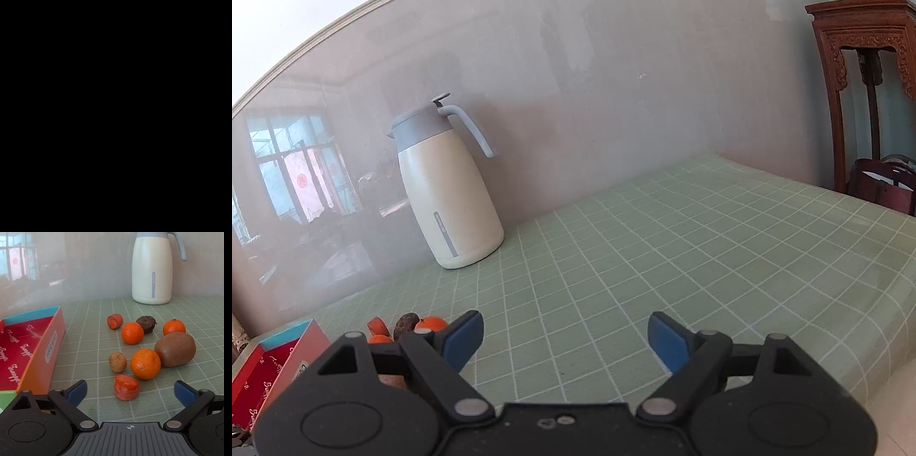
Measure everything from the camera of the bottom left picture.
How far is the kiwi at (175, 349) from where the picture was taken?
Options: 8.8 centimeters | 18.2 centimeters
18.2 centimeters
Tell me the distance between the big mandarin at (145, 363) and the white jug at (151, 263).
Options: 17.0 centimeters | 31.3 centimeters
31.3 centimeters
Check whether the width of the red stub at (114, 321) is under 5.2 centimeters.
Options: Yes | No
Yes
